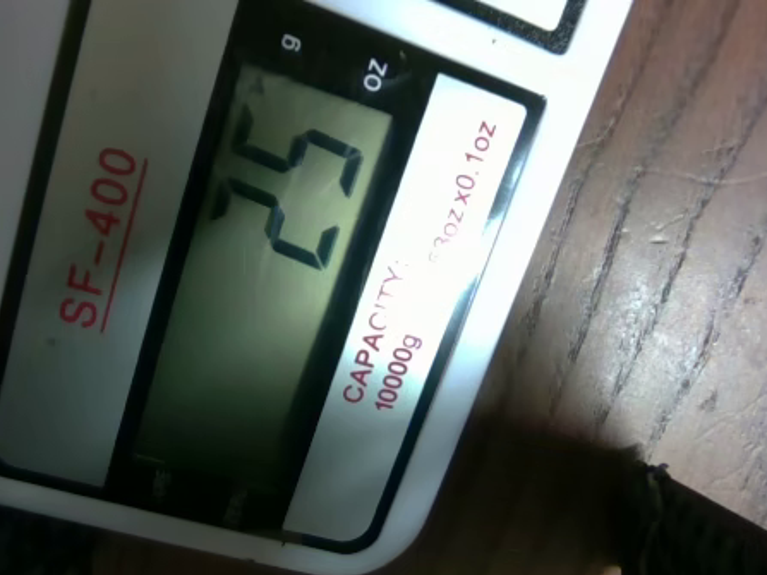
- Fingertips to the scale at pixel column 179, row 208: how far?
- 57mm
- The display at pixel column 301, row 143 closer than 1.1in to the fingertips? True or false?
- False
